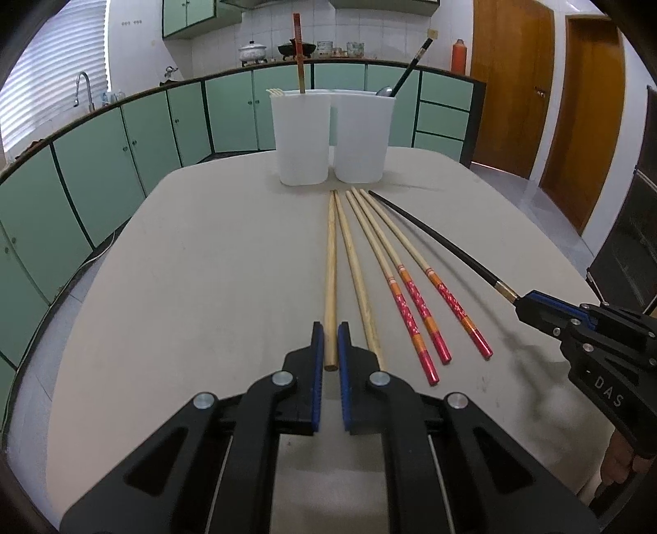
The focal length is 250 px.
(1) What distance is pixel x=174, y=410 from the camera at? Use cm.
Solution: 11.3
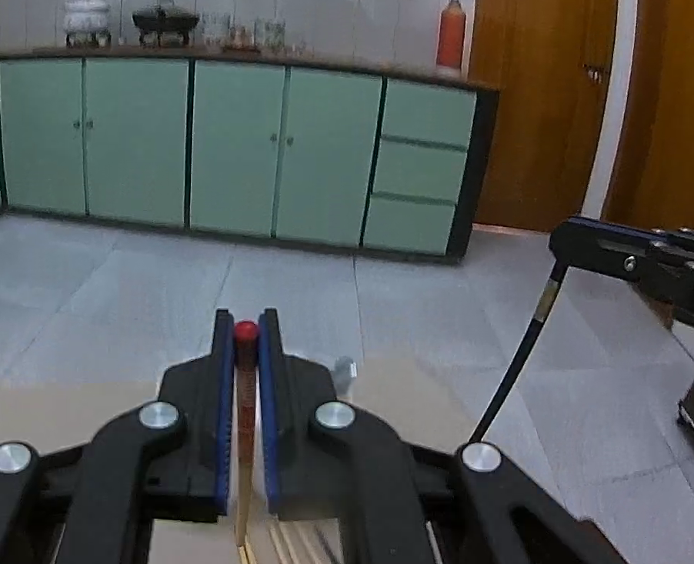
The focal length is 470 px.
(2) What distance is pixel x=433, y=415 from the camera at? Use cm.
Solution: 53.1
